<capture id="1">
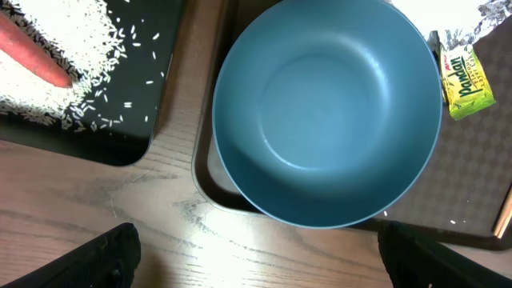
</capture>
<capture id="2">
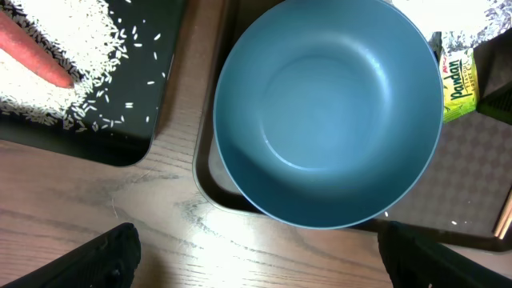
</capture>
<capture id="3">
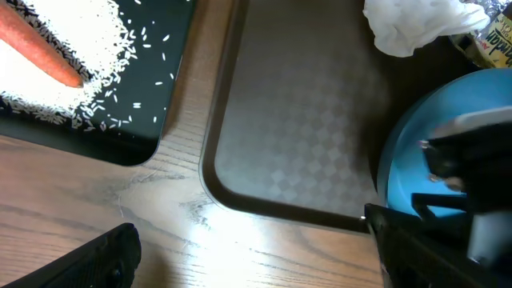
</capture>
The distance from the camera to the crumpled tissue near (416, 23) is 242 mm.
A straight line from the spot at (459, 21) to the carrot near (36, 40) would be 377 mm long.
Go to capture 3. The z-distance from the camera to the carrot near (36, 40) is 214 mm.
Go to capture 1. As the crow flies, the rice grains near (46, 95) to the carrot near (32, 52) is 38 mm.
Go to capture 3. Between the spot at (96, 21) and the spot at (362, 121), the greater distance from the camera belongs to the spot at (362, 121).
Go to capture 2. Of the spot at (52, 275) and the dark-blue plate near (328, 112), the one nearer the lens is the spot at (52, 275).
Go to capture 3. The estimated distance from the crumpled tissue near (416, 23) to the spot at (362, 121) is 102 mm.
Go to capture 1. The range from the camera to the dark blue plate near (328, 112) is 265 mm.
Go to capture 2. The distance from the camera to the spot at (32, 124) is 239 mm.
